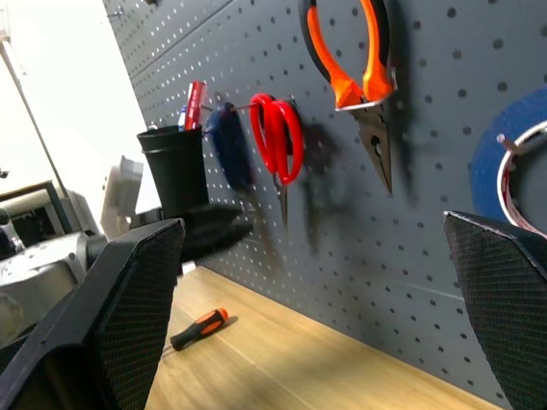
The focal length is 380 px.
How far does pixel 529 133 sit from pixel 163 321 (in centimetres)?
22.0

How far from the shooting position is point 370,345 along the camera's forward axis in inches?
16.49

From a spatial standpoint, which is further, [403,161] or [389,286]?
[389,286]

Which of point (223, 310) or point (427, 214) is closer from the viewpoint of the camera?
point (427, 214)

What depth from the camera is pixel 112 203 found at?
0.317 m

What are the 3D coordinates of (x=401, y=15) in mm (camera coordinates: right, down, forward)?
(84, -124, 246)

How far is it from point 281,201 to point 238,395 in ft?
0.715

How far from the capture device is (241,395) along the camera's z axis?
0.413m

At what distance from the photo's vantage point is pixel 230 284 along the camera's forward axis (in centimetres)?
67.1

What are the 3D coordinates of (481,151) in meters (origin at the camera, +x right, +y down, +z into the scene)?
(0.129, -0.033, 0.234)

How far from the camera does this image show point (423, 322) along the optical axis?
346mm

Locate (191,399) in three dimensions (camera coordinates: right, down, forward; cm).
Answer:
(-9.4, 22.4, 43.5)

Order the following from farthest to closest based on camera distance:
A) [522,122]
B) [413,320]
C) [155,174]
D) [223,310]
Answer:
[223,310], [155,174], [413,320], [522,122]

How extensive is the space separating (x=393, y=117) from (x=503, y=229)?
0.692ft

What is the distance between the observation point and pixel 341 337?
442 mm

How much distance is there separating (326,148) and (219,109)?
185 mm

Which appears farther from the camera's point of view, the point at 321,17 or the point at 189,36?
the point at 189,36

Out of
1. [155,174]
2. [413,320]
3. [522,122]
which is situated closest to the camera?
[522,122]

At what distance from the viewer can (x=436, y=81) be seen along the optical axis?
0.244 meters

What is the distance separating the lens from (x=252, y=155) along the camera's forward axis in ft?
1.552

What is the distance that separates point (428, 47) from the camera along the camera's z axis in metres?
0.241

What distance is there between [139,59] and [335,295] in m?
0.539
